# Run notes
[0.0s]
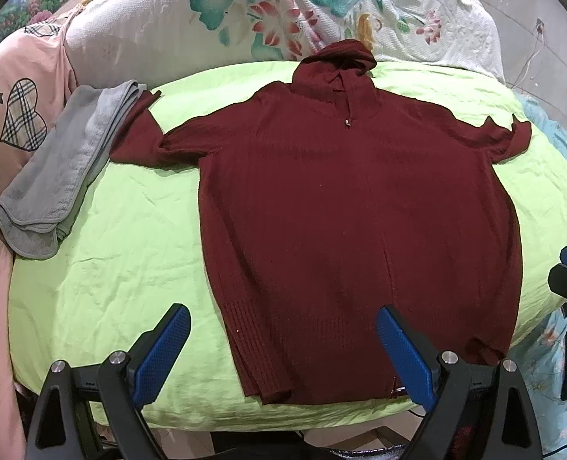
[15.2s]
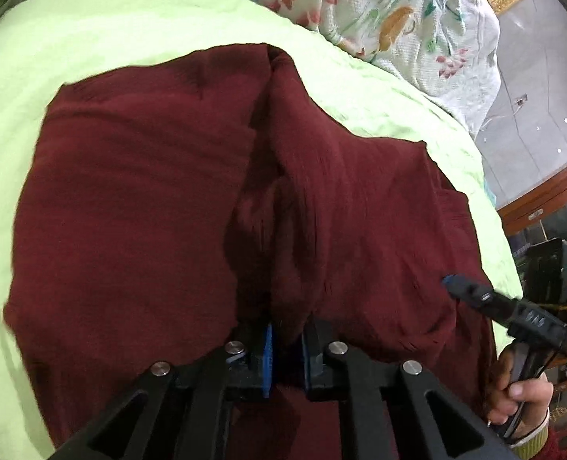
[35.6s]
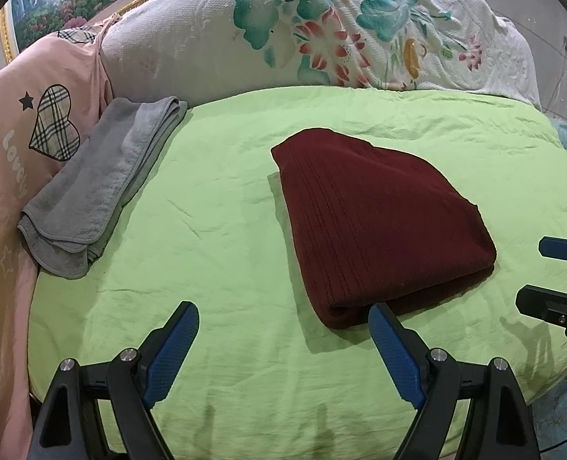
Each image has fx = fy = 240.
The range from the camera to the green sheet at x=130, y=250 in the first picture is 27 centimetres.
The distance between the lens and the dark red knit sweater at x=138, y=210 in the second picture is 9 centimetres.
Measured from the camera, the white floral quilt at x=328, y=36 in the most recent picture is 44 centimetres away.
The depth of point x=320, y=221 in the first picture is 27 centimetres.
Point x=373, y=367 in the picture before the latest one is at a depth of 6 centimetres.
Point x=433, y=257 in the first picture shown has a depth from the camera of 23 centimetres.
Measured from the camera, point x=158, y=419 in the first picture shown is 17 centimetres away.
